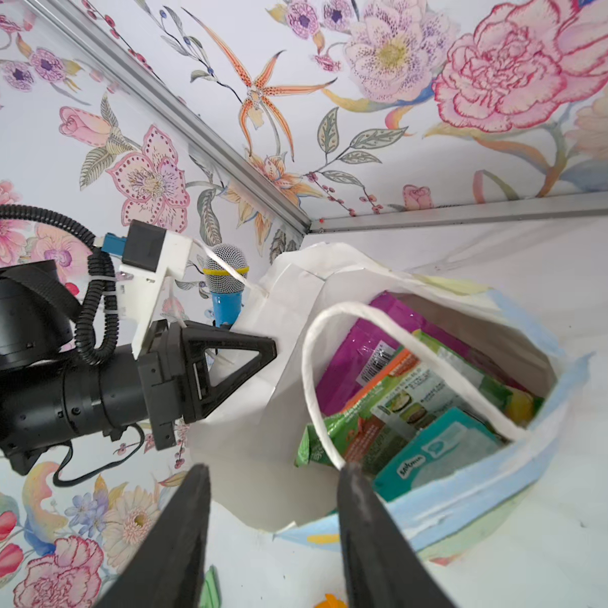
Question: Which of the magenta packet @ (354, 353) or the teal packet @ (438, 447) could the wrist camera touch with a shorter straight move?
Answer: the teal packet

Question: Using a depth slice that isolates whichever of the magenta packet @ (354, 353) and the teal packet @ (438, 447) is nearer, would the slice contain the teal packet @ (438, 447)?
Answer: yes

